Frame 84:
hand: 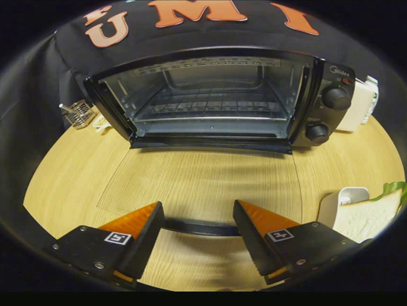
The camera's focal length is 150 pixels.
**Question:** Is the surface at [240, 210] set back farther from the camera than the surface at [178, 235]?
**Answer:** no

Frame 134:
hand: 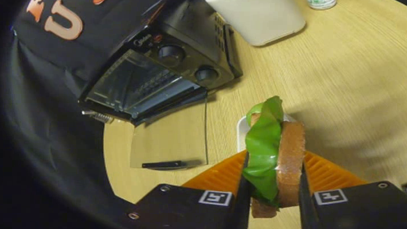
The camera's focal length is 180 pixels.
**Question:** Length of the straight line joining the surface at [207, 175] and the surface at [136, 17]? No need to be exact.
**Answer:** 63 centimetres

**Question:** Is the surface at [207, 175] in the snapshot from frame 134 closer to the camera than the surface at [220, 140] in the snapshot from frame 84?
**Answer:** yes

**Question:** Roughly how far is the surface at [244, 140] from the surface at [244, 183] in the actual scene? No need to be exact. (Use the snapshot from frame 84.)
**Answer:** 7 centimetres

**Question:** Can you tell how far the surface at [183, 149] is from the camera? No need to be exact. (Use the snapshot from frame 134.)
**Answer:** 33 centimetres

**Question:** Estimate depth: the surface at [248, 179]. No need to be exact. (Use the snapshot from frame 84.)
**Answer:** 21 centimetres

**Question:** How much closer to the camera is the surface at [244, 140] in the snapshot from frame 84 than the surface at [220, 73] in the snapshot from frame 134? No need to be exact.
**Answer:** 4 centimetres

